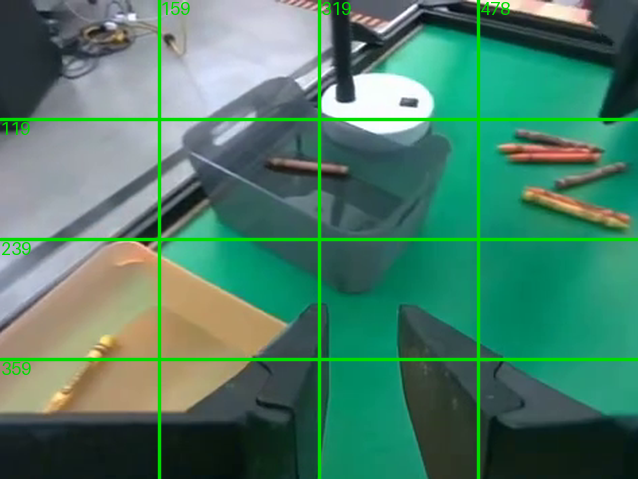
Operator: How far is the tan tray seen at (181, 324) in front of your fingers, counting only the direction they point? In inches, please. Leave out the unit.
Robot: 8.0
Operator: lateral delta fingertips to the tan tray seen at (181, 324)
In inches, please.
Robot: 4.9 to the left
